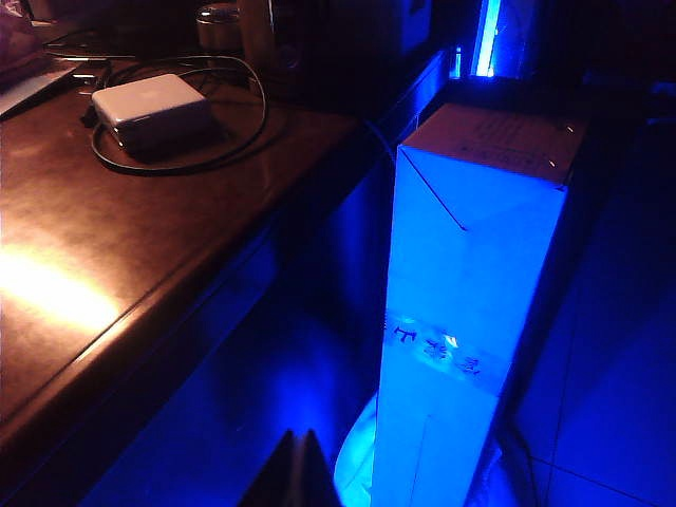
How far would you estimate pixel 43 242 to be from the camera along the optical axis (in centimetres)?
30.6

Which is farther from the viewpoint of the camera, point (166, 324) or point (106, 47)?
point (106, 47)

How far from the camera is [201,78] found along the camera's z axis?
0.539 m

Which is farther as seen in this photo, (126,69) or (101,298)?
(126,69)

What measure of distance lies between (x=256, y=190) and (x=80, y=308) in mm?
143

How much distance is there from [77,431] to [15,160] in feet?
0.909

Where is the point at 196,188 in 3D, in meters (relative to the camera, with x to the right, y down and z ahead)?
(-0.109, -0.047, 0.355)

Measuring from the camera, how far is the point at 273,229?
337mm

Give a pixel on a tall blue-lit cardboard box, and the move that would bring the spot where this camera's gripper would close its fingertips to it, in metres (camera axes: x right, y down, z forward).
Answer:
[475,306], offset (0.113, 0.006, 0.285)

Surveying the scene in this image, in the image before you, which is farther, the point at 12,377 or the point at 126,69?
the point at 126,69

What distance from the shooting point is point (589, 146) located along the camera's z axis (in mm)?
356

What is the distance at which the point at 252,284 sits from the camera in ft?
1.077

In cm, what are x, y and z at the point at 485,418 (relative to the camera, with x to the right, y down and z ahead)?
(13.1, 15.5, 44.8)

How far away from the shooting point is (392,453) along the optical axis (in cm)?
56.7

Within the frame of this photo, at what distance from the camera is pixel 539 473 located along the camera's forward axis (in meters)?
0.933

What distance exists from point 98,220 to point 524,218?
0.284m

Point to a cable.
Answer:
(266,107)

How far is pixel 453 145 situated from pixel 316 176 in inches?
4.29

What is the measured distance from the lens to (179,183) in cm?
36.2
